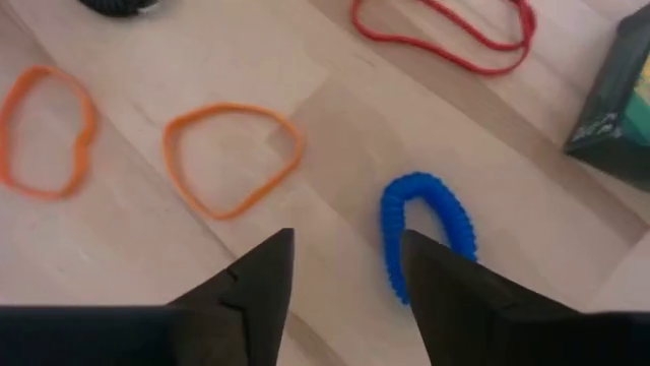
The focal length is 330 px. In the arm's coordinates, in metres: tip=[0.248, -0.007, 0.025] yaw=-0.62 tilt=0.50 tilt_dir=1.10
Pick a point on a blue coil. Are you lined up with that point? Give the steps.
Blue coil: at (418, 184)
Going straight down, the gripper lands at: (353, 239)
Offset right in the image ~ 0.028 m
Offset up in the image ~ 0.024 m
Image right, in the arm's axes = (cos(yaw), sin(yaw)) = (cos(-0.62), sin(-0.62)) = (0.814, -0.581)
Image up, in the arm's axes = (-sin(yaw), cos(yaw)) = (0.581, 0.814)
Move = offset right * image right + offset up * image up = 0.028 * (0.814, -0.581) + 0.024 * (0.581, 0.814) = (0.037, 0.003) m
Target = tip + move = (0.248, -0.007) + (0.037, 0.003) = (0.285, -0.004) m
Distance to move = sqrt(0.037**2 + 0.003**2) = 0.037 m
Lined up (within 0.02 m)? 0.037 >= 0.02, so no
